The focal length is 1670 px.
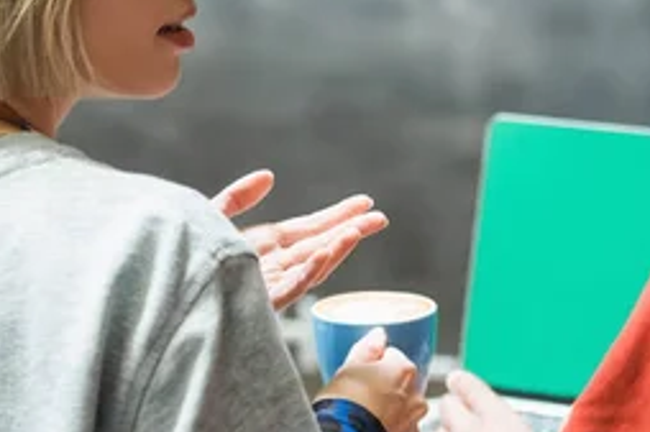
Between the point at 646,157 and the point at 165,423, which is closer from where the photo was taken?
the point at 165,423

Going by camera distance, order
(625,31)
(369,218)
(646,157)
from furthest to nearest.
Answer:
1. (625,31)
2. (646,157)
3. (369,218)

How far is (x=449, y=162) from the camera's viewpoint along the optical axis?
118 inches

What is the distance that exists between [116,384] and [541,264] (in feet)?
3.78

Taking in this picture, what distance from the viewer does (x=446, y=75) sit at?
2.96 m

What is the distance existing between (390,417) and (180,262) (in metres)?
0.33

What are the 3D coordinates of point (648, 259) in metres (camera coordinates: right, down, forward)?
(0.39, 0.05, 2.01)

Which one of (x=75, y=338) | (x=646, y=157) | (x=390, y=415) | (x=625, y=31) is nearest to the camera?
(x=75, y=338)

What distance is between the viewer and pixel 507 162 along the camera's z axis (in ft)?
6.83

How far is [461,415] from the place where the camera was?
144 cm

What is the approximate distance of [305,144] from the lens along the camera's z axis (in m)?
3.06

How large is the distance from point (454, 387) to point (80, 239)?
0.60m

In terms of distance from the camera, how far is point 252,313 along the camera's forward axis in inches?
38.7

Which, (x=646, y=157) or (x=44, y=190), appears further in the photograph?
(x=646, y=157)

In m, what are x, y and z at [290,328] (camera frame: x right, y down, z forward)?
(-0.06, 0.18, 2.73)

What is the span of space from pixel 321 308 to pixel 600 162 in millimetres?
548

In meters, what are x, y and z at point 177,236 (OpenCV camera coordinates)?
(-0.08, 0.01, 0.96)

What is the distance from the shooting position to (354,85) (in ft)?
9.88

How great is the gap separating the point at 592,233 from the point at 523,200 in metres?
0.10

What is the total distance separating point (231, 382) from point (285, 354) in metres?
0.05

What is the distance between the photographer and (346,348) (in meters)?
1.58

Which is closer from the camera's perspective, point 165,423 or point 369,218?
point 165,423

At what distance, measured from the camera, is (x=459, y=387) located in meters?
1.49
